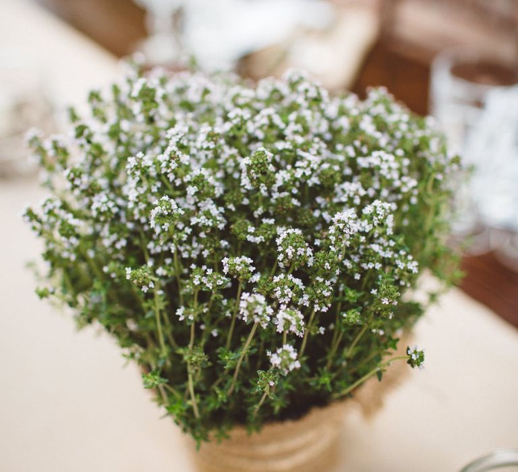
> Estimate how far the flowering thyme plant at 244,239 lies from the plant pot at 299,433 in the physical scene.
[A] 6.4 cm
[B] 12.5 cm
B
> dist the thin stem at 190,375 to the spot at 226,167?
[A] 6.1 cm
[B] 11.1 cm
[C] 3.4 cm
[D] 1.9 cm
B
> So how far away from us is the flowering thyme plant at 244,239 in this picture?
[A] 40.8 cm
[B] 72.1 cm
A
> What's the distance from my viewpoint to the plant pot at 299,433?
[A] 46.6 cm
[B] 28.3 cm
A
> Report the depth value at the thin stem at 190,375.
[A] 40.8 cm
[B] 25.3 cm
A
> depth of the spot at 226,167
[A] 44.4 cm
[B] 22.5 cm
A
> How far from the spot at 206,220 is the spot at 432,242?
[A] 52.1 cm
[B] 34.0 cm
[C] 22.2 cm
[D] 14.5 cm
D
